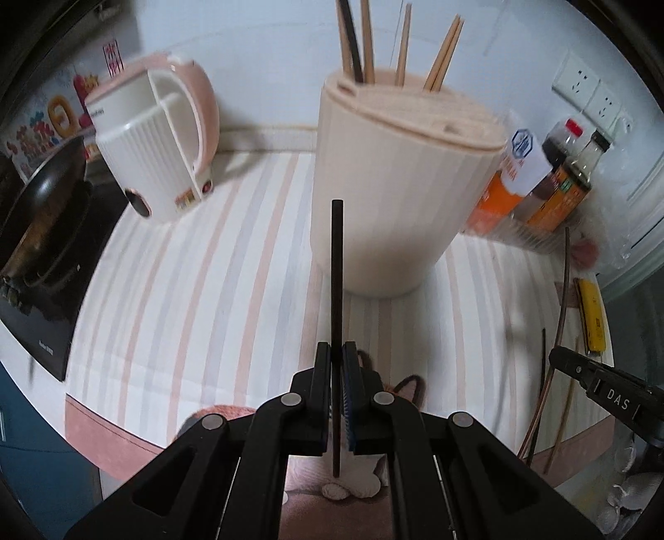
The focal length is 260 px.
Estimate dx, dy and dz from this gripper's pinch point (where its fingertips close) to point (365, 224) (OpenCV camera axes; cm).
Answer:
(2.5, -8.1, 6.2)

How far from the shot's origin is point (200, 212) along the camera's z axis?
31.9 centimetres

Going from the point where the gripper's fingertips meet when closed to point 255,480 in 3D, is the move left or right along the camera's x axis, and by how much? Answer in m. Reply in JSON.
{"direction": "left", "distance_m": 0.019}

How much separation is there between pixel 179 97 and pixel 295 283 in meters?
0.271

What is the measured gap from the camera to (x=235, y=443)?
0.211ft

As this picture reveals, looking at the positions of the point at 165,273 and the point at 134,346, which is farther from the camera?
the point at 165,273

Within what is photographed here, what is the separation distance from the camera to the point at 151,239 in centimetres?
29.3

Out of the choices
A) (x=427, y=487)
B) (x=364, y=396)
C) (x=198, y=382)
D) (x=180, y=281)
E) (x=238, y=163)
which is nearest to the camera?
(x=427, y=487)

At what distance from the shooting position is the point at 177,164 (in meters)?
0.257

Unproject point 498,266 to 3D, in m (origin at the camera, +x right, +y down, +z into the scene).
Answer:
(0.255, -0.026, 0.330)

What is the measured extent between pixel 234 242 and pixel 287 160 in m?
0.177

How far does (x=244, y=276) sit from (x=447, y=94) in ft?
0.926

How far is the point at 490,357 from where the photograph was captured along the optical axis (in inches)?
10.54

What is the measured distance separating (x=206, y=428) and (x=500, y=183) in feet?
1.167

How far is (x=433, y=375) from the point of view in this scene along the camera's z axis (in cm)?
25.5

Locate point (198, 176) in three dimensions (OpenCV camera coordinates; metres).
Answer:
(-0.190, -0.150, 0.296)

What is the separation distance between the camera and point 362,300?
11.30 inches

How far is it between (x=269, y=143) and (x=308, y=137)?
0.068 metres

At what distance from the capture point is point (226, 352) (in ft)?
0.797

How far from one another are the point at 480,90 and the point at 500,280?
293mm

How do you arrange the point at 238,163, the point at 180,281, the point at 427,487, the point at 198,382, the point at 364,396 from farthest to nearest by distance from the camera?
the point at 238,163 → the point at 180,281 → the point at 198,382 → the point at 364,396 → the point at 427,487

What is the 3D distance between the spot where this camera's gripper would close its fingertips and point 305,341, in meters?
0.134

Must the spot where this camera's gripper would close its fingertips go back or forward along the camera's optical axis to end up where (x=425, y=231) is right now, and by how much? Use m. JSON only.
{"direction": "forward", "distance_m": 0.061}

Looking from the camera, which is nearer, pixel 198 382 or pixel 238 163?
pixel 198 382

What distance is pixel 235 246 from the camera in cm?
29.9

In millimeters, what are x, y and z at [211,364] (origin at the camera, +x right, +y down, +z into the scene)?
(-130, 86, 235)

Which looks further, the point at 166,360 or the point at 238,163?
the point at 238,163
